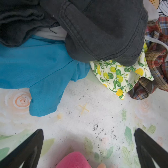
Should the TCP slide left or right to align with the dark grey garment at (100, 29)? Right, that's it.
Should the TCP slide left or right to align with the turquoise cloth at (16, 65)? Left, that's it.
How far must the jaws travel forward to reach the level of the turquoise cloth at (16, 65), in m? 0.091 m from the fingertips.
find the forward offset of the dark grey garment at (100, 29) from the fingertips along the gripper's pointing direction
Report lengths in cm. 9.9 cm.
